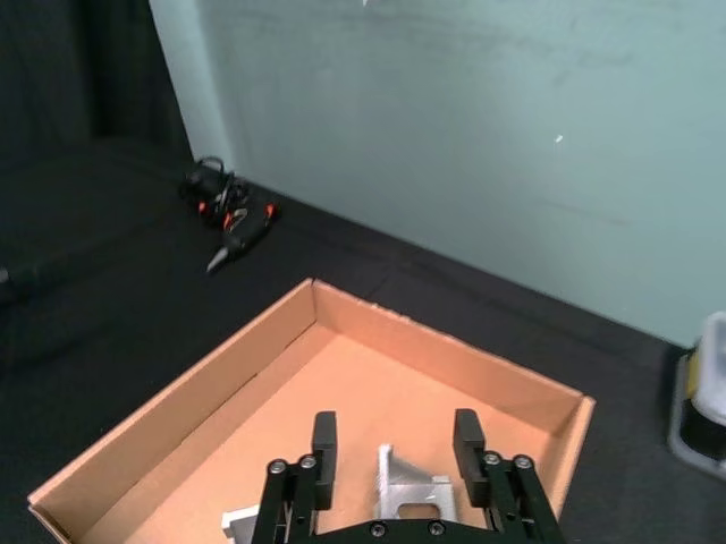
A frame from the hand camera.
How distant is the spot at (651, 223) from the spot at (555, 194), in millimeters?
121 millimetres.
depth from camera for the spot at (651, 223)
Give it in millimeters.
550 millimetres.
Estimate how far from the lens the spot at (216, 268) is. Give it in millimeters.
410 millimetres.
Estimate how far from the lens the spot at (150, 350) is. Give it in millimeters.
329 millimetres.
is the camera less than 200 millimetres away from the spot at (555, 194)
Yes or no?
No.
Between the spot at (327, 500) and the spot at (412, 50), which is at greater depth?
The spot at (412, 50).
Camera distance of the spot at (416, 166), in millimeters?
736 millimetres.
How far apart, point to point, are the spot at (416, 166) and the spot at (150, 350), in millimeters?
531 millimetres.
